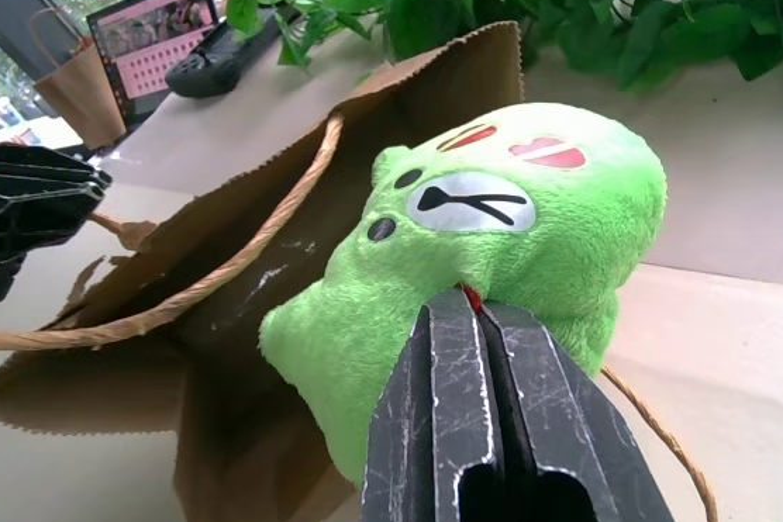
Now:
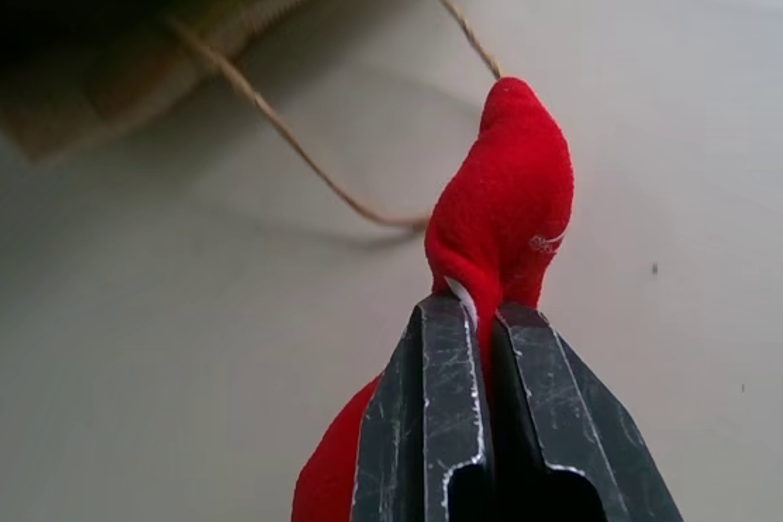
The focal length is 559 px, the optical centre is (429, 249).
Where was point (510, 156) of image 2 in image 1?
moved
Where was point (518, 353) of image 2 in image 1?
on the gripper
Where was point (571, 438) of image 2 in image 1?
on the gripper
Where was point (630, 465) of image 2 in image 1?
on the gripper
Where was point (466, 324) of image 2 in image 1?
on the gripper
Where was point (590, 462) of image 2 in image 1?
on the gripper
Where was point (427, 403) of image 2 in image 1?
on the gripper
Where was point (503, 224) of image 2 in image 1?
moved
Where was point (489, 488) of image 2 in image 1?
on the gripper
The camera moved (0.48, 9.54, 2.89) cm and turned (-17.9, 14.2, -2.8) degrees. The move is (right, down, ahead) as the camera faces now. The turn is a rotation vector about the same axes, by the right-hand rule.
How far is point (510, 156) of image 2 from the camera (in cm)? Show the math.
In image 1: it moved, so can't triangulate
Depth by eye: about 9.8 cm
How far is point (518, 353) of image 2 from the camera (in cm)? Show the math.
In image 1: it moves with the camera, so can't triangulate
Depth by eye: about 7.1 cm
